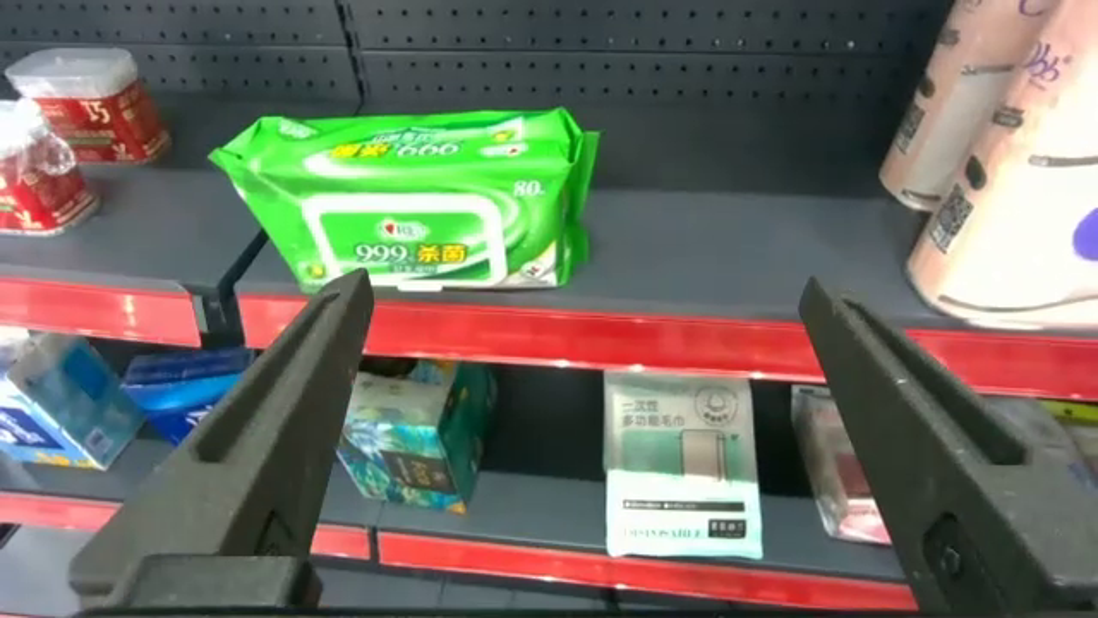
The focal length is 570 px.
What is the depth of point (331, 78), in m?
0.565
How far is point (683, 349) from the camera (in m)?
0.364
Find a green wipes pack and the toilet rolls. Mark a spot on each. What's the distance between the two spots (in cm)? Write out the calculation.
Green wipes pack: pixel (421, 203), depth ~ 31.0 cm
Toilet rolls: pixel (1006, 172), depth ~ 28.8 cm
Offset in the image plane ~ 30.3 cm
Depth offset = 31.0 - 28.8 = 2.2 cm
Total distance = sqrt(offset in the image plane**2 + depth offset**2) = sqrt(30.3**2 + 2.2**2) = 30.4 cm
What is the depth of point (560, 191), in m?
0.313
